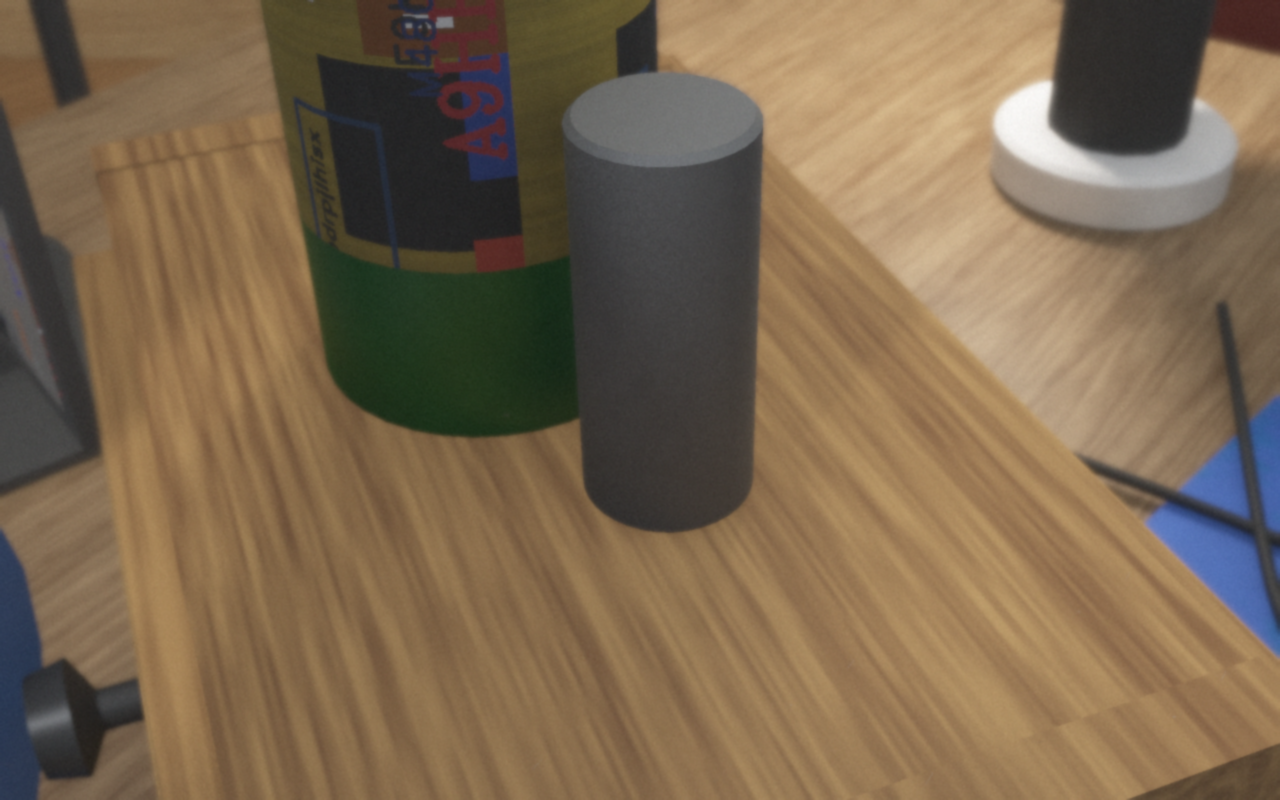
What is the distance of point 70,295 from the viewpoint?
31.71 inches

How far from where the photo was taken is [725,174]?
23.9 centimetres

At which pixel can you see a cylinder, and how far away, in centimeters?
(665,294), 24.9 centimeters

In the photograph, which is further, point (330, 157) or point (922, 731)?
point (330, 157)

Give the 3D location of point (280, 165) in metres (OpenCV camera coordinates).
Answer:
(-0.098, -0.064, 0.405)

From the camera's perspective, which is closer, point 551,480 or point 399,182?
point 399,182

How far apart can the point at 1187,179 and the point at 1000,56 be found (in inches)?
9.81

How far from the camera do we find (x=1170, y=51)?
814mm

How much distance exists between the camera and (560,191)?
278mm

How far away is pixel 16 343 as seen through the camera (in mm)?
559

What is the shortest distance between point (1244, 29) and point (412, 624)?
2.86m

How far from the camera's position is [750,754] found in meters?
0.24

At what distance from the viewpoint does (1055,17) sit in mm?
1100

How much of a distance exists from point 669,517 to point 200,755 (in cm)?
9.4

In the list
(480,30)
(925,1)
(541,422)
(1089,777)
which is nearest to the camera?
(1089,777)

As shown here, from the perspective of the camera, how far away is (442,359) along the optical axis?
0.30m

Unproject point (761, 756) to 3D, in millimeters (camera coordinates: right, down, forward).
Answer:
(20, 57, 239)

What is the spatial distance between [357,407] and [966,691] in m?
0.14
